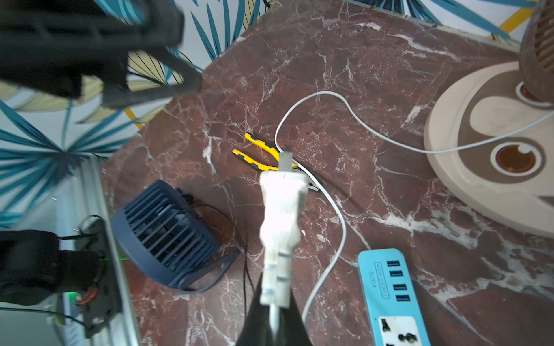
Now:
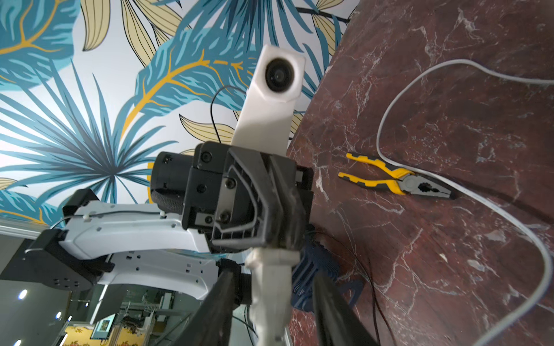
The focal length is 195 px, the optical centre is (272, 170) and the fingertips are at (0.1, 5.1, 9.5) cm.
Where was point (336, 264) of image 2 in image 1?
[213, 237]
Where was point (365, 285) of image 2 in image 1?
[238, 255]
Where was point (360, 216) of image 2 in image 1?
[246, 194]
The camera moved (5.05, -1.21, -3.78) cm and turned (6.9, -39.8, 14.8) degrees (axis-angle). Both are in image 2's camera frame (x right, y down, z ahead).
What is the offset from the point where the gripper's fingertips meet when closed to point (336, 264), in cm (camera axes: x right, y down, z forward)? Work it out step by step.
Same point in image 1: (213, 237)
Lens distortion: small
Without the rotation = (213, 237) rotated by (-6.9, 39.8, -14.8) degrees = (380, 267)
Shift in x = 380 - 336 = 44 px
Pixels from centre = 380 - 272 = 108 px
Depth = (focal length × move right - pixels from centre × move ahead) / shift = (195 × 5.05 - 108 × (-3.78)) / 44 = (984.75 - (-408.24)) / 44 = 1392.99 / 44 = 31.7 cm
Right of the camera ≈ 10.5 cm
Down from the camera ≈ 14.3 cm
From the fingertips = (right, down, depth) - fingertips = (10.5, 14.3, 31.7) - (0.1, 5.1, 9.5) = (10.4, 9.2, 22.2) cm
Would the fingertips close on that exact spot? no
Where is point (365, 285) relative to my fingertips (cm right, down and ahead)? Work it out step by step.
Same point in image 1: (238, 255)
Lens distortion: small
Without the rotation = (238, 255) rotated by (-6.9, 39.8, -14.8) degrees = (422, 292)
Shift in x = 422 - 365 = 57 px
Pixels from centre = 422 - 272 = 150 px
Depth = (focal length × move right - pixels from centre × move ahead) / shift = (195 × 5.05 - 150 × (-3.78)) / 57 = (984.75 - (-567)) / 57 = 1551.75 / 57 = 27.2 cm
Right of the camera ≈ 13.0 cm
Down from the camera ≈ 15.1 cm
From the fingertips = (right, down, depth) - fingertips = (13.0, 15.1, 27.2) - (0.1, 5.1, 9.5) = (12.9, 10.0, 17.7) cm
Would the fingertips close on that exact spot? no
